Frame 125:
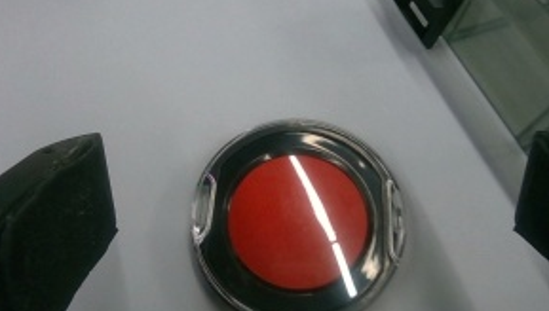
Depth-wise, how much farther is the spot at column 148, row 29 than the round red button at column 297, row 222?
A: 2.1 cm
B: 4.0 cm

B: 4.0 cm

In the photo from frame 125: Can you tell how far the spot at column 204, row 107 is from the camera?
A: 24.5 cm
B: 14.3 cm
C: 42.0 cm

B: 14.3 cm

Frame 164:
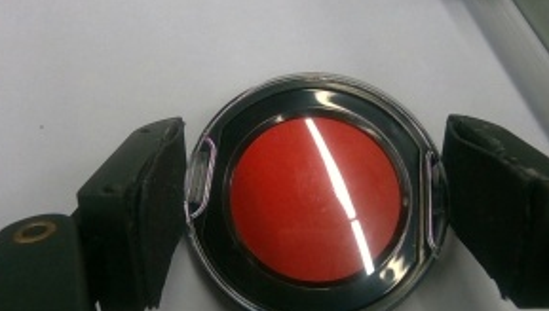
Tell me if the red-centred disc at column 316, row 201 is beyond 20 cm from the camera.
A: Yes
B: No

B: No

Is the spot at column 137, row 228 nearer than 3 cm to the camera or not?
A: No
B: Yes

A: No

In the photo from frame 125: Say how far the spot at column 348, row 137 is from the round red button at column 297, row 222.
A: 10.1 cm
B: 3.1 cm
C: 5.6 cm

B: 3.1 cm

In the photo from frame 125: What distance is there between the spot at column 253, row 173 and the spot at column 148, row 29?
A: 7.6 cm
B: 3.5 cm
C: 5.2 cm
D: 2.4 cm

A: 7.6 cm

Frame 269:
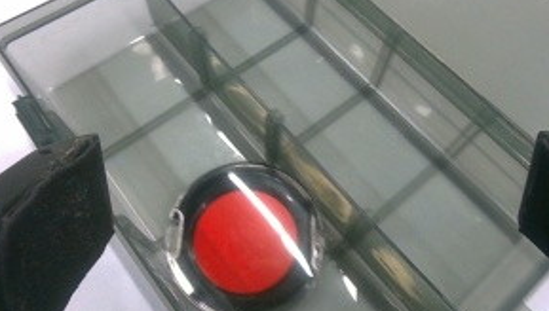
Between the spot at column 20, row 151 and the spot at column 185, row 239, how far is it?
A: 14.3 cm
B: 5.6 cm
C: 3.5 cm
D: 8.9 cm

D: 8.9 cm

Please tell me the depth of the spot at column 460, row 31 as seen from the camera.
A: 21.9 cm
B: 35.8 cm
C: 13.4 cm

A: 21.9 cm

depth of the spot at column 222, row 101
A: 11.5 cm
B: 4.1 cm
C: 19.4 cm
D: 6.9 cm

C: 19.4 cm

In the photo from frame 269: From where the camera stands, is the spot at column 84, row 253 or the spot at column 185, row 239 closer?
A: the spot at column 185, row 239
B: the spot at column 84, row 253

B: the spot at column 84, row 253

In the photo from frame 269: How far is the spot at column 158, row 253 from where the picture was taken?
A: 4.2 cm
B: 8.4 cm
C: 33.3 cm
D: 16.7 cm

D: 16.7 cm

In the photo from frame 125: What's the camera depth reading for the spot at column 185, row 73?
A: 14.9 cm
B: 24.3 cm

A: 14.9 cm

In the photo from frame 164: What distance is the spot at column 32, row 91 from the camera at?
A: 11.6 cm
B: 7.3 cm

A: 11.6 cm

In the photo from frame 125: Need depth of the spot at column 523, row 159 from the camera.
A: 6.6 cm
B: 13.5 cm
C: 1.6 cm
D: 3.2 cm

B: 13.5 cm

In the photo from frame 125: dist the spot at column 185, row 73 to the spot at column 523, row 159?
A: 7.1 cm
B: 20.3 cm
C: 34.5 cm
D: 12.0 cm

D: 12.0 cm

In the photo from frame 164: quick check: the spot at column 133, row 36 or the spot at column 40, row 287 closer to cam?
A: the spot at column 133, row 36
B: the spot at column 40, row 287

B: the spot at column 40, row 287

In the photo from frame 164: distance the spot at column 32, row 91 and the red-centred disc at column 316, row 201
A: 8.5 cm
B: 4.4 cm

A: 8.5 cm

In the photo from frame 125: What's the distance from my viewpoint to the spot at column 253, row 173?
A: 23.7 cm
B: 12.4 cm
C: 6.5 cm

B: 12.4 cm

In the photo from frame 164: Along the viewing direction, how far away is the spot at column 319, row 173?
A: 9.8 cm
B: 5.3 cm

A: 9.8 cm

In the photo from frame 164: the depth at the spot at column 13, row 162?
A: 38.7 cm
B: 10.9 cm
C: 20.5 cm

B: 10.9 cm

